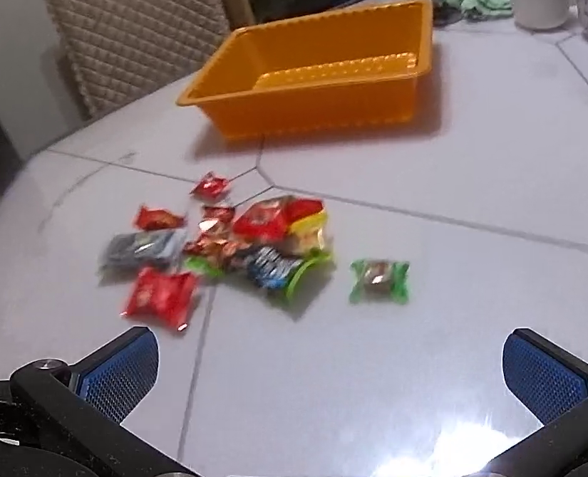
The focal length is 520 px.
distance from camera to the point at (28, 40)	137.2 cm
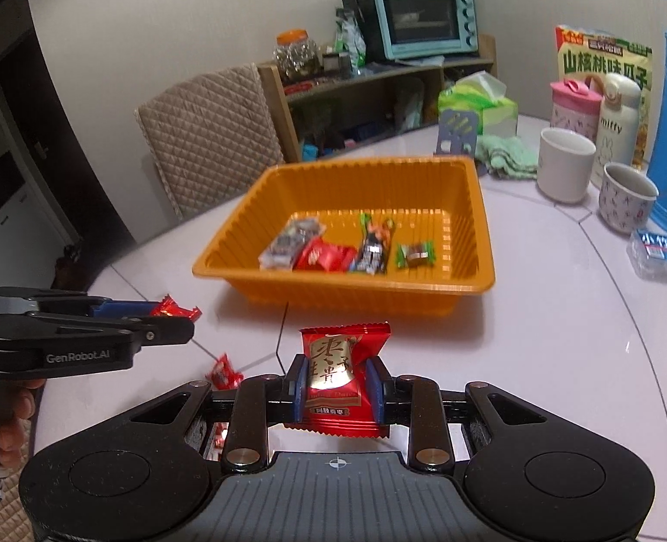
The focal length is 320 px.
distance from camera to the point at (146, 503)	3.7 cm
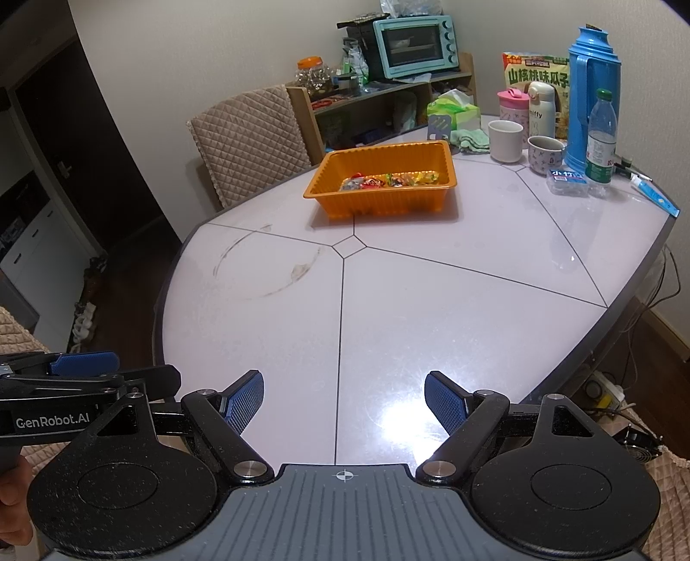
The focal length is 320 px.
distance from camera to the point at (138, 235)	262.1 cm
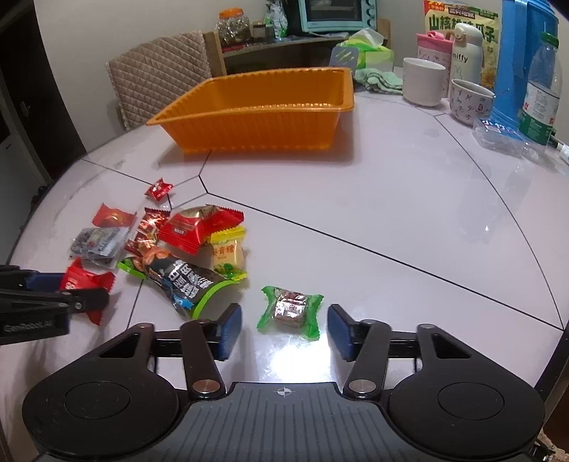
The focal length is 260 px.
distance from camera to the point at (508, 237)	19.8 cm
